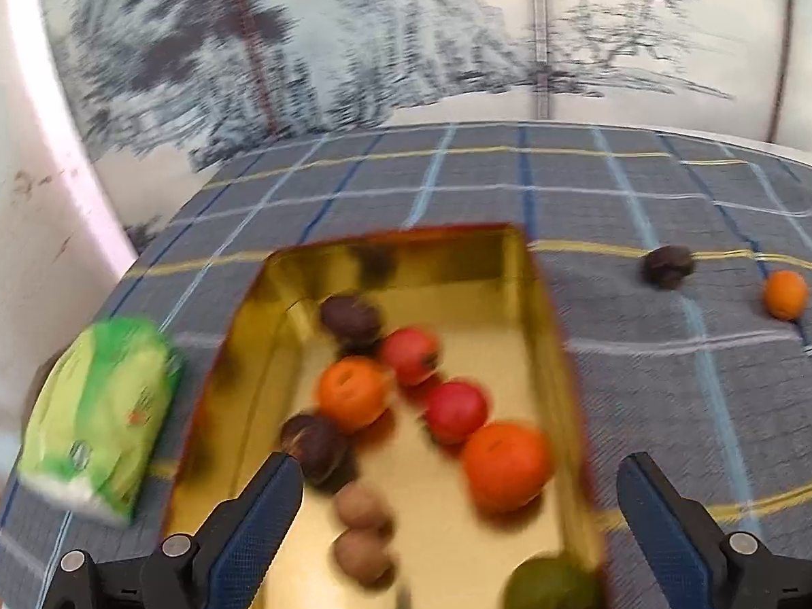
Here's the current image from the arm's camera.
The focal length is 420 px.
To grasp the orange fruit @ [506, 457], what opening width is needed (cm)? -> 3.5 cm
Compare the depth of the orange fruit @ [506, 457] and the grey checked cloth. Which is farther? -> The grey checked cloth
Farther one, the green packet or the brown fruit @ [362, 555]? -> The green packet
